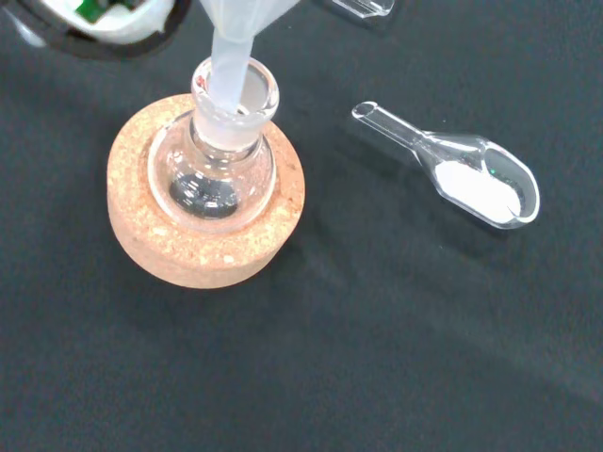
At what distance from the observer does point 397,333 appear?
0.857ft

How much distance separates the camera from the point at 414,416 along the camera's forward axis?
24.9cm

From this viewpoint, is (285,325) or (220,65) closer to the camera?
(220,65)

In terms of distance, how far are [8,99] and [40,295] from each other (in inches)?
3.45

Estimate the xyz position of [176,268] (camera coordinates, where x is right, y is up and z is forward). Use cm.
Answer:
(-4.9, -1.6, 22.0)

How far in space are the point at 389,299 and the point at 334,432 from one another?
0.065m

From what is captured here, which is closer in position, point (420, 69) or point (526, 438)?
point (526, 438)

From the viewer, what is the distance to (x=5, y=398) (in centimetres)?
20.4

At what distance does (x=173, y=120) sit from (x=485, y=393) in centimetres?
18.2

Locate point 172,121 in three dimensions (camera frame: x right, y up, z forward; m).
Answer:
(-0.050, 0.040, 0.221)

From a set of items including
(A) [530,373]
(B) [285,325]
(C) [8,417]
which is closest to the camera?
(C) [8,417]

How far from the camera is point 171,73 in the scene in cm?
27.6

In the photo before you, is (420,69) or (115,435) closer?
(115,435)

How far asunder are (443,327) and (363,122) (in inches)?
4.29

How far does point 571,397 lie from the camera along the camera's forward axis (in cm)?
27.7

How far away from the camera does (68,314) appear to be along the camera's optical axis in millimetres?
221

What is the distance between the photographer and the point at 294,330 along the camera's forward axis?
0.809ft

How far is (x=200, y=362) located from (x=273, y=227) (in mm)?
61

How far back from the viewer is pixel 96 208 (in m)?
0.240

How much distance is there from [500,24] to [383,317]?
0.705 ft

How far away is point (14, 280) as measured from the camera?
22.0 centimetres

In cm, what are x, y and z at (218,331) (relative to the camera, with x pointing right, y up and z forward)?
(-3.5, -4.3, 23.6)

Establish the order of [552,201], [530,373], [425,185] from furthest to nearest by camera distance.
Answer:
[552,201] > [425,185] > [530,373]
